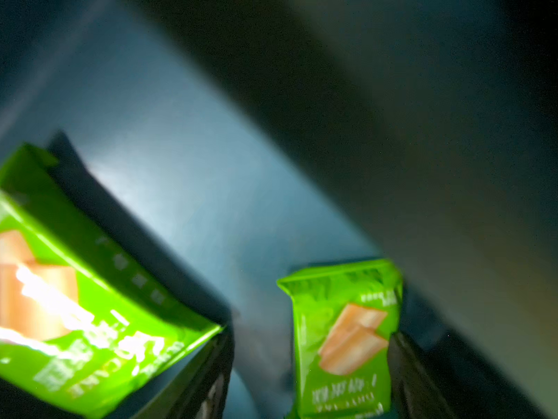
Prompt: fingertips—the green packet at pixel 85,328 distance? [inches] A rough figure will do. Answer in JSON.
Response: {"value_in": 3}

